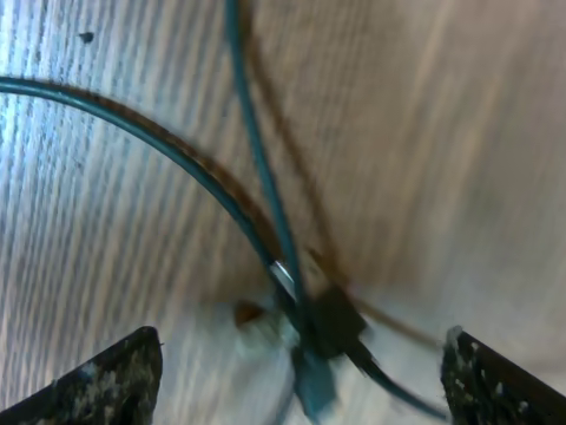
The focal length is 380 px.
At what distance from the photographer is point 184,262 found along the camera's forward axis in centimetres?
11.1

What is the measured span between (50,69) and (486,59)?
0.114 metres

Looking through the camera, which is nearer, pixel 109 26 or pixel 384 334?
pixel 109 26

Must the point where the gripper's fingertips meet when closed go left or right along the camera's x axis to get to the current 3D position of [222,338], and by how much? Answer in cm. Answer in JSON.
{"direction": "left", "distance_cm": 2.3}

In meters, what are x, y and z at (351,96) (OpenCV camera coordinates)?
(0.019, -0.032, 0.104)

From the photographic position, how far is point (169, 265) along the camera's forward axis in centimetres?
11.1

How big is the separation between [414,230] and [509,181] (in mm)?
34

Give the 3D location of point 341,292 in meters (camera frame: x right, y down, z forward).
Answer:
(0.018, 0.025, 0.117)

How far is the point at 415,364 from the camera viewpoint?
13.0cm

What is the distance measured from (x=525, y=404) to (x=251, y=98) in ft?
0.287

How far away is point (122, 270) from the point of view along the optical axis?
0.110 metres

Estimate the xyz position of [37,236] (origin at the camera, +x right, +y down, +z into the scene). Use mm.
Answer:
(-65, 6, 105)

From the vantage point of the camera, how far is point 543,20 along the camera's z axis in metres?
0.103

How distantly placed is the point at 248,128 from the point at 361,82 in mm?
33

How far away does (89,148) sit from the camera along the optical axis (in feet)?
0.328

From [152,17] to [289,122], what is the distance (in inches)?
1.63

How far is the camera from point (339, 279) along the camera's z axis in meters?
0.118

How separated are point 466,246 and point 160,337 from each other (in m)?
0.099

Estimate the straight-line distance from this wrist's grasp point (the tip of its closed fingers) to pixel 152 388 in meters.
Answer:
0.038

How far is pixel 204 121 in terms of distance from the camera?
10.1cm

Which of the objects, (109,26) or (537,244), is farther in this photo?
(537,244)

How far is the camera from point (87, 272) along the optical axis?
109 mm

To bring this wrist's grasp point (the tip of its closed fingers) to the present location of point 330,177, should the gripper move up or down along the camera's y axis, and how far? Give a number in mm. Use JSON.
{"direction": "up", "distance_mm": 44}

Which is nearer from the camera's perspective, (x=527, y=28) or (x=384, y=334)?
(x=527, y=28)

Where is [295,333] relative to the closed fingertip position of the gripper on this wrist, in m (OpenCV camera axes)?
(-0.001, 0.004, 0.026)
